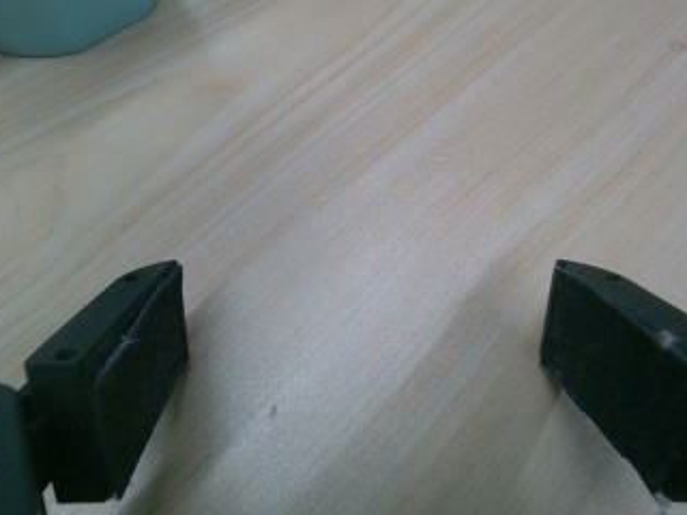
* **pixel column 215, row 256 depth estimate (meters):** 0.118
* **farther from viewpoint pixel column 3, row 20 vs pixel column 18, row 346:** pixel column 3, row 20
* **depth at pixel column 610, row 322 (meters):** 0.077
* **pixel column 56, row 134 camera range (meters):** 0.133
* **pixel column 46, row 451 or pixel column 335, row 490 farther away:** pixel column 335, row 490
